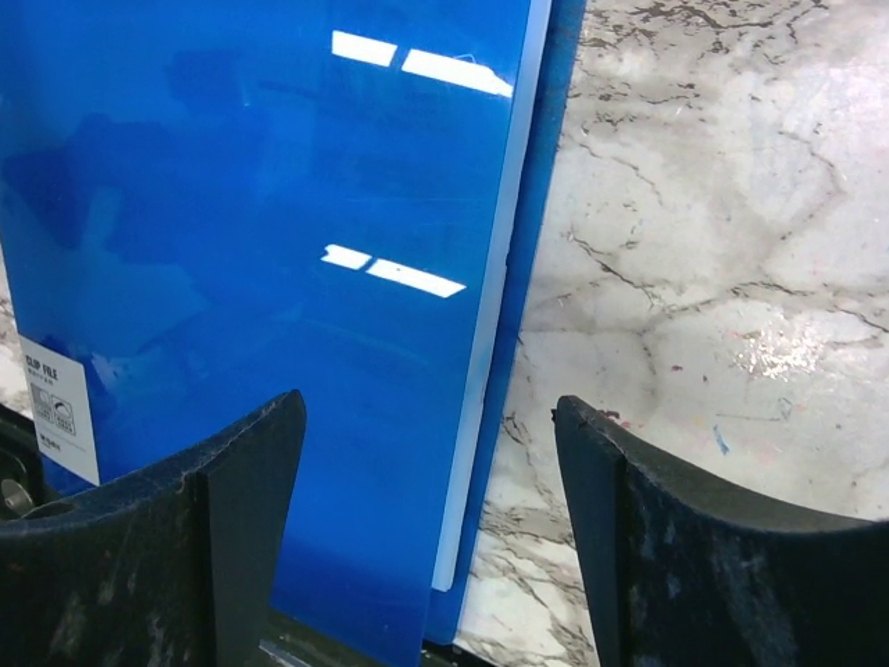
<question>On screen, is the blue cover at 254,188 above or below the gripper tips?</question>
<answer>The blue cover at 254,188 appears above the gripper tips in the image.</answer>
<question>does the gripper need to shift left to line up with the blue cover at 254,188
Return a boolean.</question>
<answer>True</answer>
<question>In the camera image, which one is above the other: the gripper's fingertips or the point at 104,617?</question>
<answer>In the camera image, the gripper's fingertips are above the point at 104,617.</answer>
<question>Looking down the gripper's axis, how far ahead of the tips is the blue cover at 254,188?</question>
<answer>The forward distance from the fingertips along the approach axis to the blue cover at 254,188 is 9.8 cm.</answer>
